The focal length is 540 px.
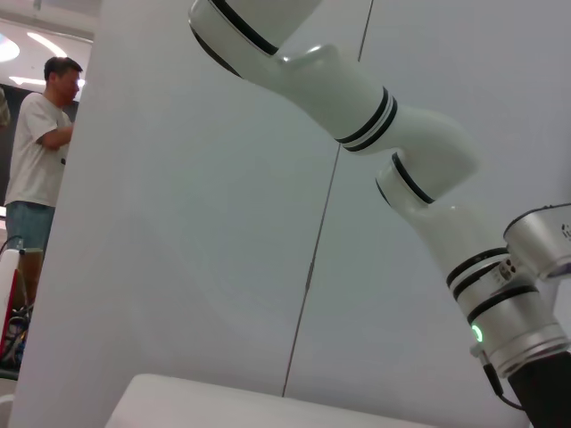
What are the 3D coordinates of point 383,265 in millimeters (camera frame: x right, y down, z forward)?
(131, 71, 774)

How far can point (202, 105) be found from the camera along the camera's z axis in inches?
29.61

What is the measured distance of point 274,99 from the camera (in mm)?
755

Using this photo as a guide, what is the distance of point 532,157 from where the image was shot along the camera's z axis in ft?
2.578

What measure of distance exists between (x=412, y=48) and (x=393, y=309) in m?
0.372

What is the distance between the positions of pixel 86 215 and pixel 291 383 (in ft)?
1.217

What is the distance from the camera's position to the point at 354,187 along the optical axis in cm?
76.7

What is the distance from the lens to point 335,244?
0.769 meters

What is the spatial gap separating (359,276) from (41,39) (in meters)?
3.814

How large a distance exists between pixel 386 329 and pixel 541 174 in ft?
1.038

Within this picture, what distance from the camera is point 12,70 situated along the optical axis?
3920mm

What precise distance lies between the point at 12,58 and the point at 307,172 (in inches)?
152.64

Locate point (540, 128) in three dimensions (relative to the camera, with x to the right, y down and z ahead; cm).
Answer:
(35.8, -12.5, 78.6)

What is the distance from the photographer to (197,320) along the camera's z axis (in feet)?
2.499

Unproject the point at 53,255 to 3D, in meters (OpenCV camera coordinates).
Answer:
(-0.326, 0.055, 0.749)

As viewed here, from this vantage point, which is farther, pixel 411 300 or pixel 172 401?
pixel 411 300

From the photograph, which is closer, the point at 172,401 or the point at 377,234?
the point at 172,401

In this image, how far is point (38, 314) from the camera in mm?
749

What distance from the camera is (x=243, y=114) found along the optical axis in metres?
0.754

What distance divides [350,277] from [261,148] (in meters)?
0.223
